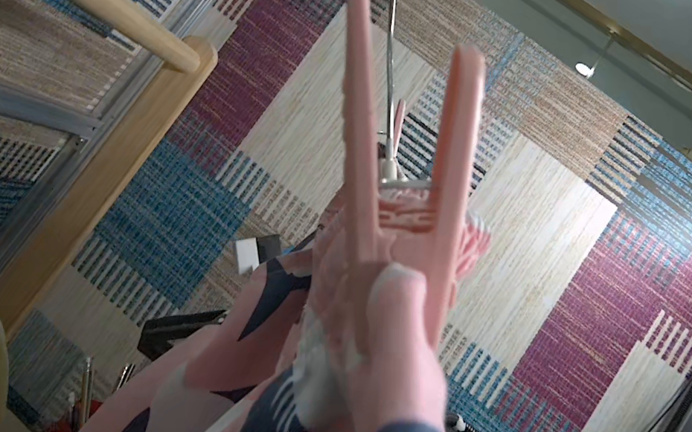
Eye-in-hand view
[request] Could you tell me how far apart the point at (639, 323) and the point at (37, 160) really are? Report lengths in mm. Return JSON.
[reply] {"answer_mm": 932}
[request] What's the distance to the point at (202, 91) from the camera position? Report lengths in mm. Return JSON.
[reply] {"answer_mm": 815}
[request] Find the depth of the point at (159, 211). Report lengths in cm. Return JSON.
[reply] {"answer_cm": 81.8}
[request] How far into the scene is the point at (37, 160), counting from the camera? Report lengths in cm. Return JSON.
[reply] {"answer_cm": 80.4}
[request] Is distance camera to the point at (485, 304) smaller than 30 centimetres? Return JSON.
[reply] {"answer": false}
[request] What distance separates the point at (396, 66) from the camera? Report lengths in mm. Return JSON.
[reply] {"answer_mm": 773}
